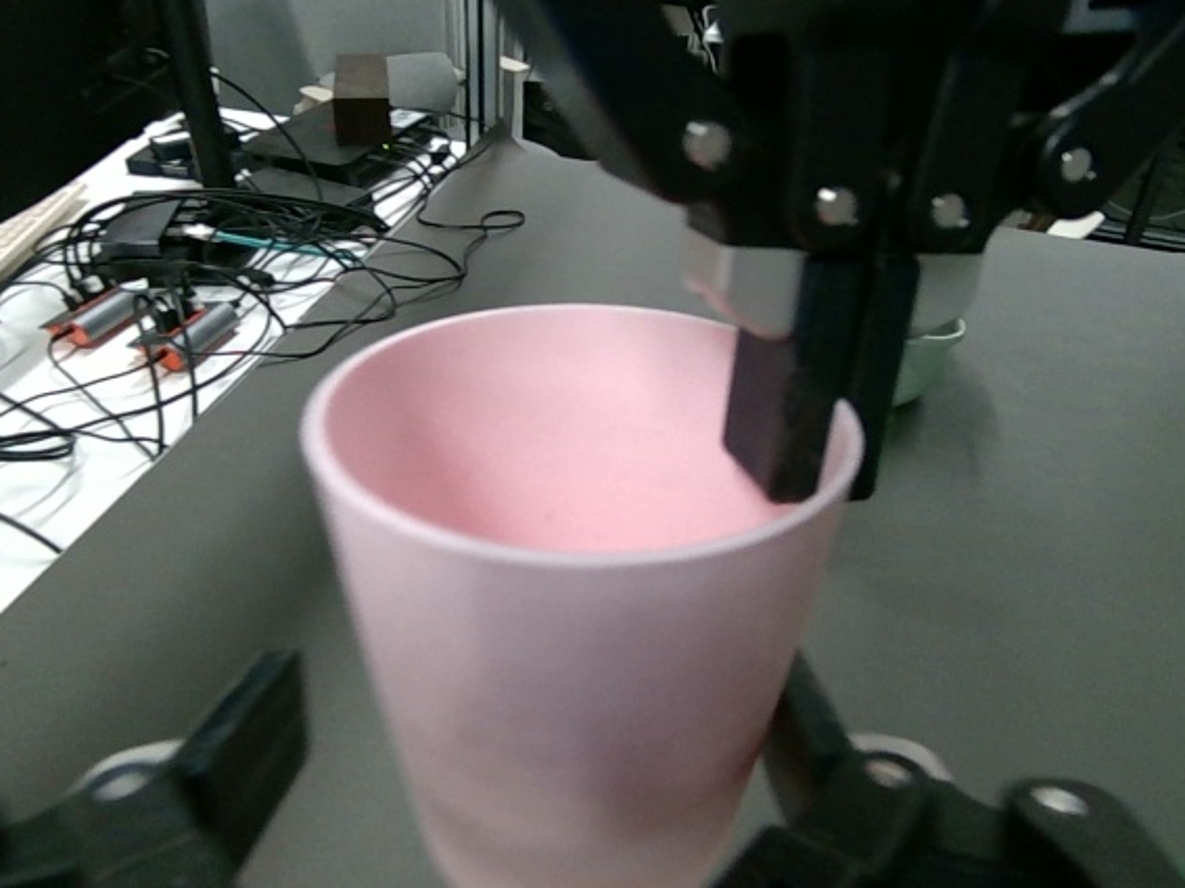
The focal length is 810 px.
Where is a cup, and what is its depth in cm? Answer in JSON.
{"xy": [577, 596], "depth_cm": 9.5}
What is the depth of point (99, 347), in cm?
82.6
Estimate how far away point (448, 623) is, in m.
0.10
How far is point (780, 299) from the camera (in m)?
0.12
